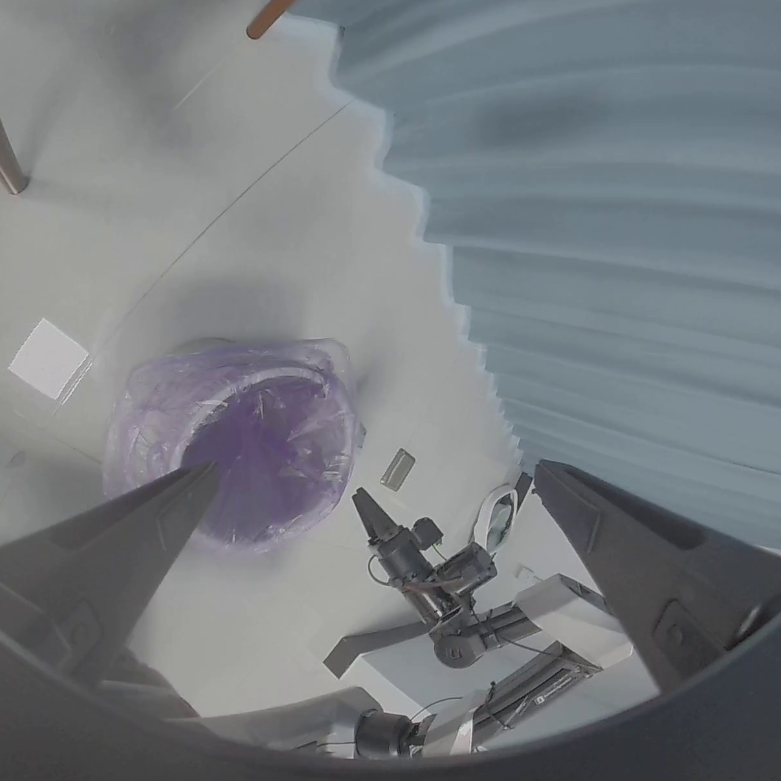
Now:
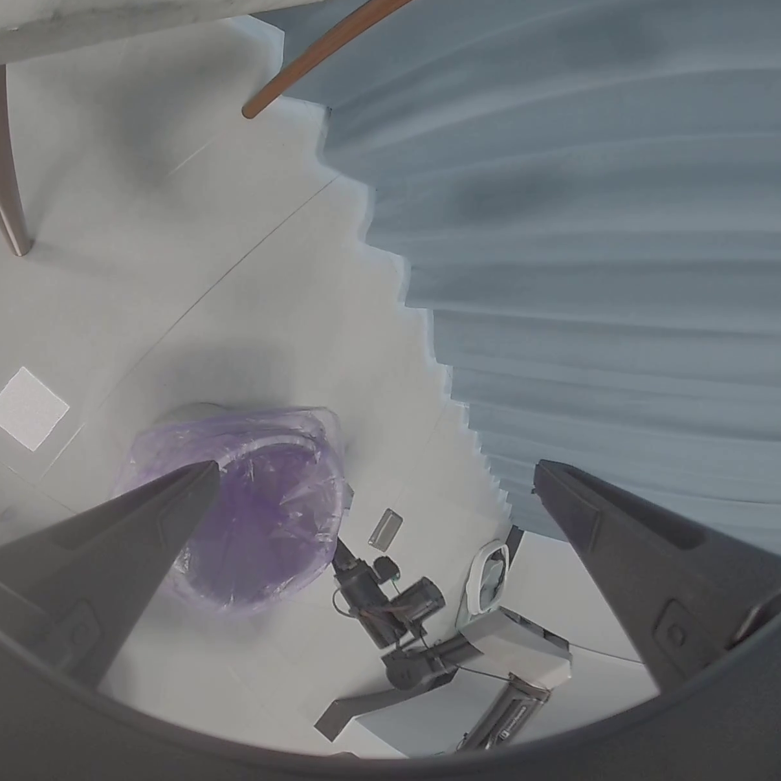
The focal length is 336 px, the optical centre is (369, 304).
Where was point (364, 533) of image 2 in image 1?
[376, 472]
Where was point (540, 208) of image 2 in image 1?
[572, 134]
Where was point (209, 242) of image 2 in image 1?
[214, 170]
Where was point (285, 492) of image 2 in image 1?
[292, 428]
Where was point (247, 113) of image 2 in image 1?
[252, 33]
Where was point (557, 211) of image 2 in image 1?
[591, 138]
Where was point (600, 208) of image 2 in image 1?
[637, 137]
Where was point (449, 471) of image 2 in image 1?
[463, 413]
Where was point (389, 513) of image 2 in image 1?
[401, 453]
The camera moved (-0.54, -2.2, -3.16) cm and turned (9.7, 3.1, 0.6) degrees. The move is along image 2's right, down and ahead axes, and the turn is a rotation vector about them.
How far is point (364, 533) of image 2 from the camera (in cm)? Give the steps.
Match in image 1: (376, 472)
Lens distortion: too large to triangulate
Depth ≈ 80.7 cm
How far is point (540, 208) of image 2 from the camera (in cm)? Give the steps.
Match in image 1: (572, 134)
Lens distortion: too large to triangulate
Depth ≈ 49.2 cm
